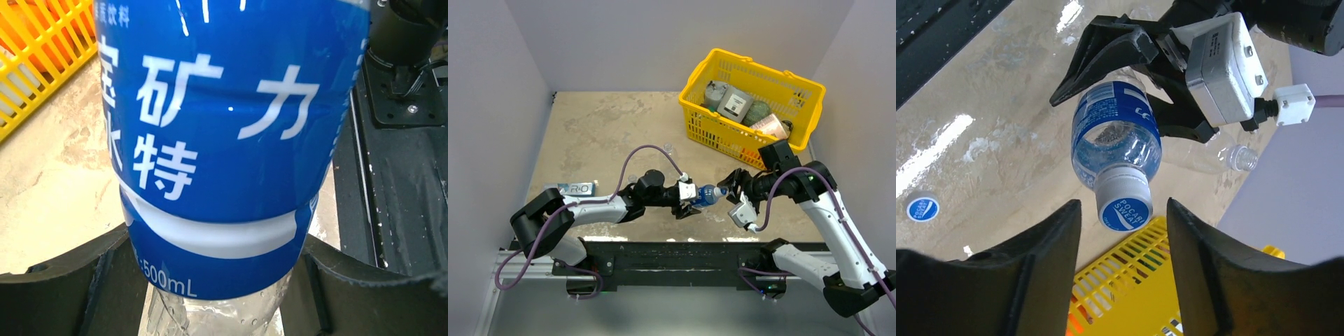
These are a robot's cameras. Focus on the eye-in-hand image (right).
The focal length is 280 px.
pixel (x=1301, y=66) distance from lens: 0.81 m
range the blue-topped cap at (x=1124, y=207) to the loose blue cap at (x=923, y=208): 0.27 m
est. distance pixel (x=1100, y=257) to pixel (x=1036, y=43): 0.36 m
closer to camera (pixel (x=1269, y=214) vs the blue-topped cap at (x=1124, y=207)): the blue-topped cap at (x=1124, y=207)
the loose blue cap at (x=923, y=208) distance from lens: 0.29 m
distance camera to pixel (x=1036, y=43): 0.33 m
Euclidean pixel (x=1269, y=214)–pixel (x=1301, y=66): 0.46 m
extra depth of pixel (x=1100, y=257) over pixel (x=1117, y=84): 0.29 m
